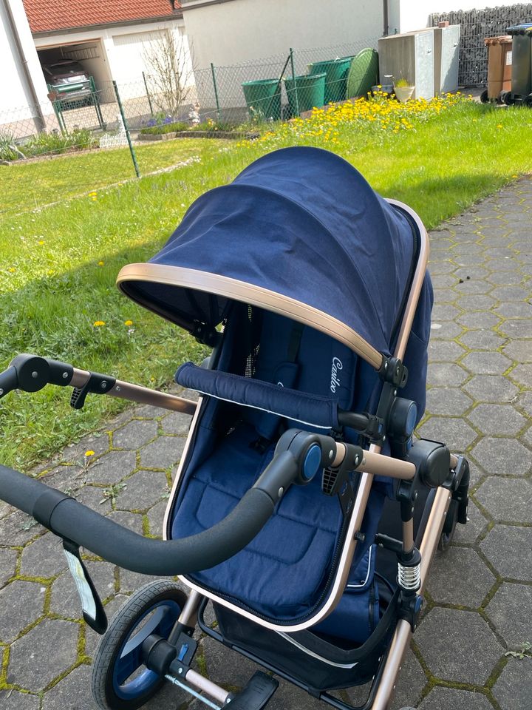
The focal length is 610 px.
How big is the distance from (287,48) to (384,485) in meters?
16.3

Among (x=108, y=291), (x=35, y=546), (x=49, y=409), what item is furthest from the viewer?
(x=108, y=291)

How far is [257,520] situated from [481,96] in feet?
41.5

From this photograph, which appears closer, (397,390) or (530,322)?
(397,390)

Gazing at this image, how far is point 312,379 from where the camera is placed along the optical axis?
7.32 ft

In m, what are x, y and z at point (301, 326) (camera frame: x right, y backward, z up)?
(0.13, -2.24, 0.11)

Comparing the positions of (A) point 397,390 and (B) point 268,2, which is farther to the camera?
(B) point 268,2

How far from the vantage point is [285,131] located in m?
10.7

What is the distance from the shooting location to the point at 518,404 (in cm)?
356

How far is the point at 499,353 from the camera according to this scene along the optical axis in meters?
4.08

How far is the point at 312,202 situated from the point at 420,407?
877 millimetres

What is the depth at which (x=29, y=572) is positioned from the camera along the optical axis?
282cm

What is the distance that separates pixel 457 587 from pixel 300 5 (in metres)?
15.9

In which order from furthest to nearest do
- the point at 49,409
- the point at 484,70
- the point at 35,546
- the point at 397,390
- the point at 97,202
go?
1. the point at 484,70
2. the point at 97,202
3. the point at 49,409
4. the point at 35,546
5. the point at 397,390

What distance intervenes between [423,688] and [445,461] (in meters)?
0.87

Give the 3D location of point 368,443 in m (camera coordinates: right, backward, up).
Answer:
(0.32, -1.92, -0.28)

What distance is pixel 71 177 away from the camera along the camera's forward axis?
11172 mm

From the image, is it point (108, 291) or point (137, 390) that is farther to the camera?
point (108, 291)

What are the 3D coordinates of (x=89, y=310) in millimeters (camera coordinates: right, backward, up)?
(-1437, -4941, 364)

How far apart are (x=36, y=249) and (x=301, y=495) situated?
217 inches

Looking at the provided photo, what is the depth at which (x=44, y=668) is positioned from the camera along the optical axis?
238cm

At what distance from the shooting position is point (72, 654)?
2426 millimetres

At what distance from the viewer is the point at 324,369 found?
219 cm
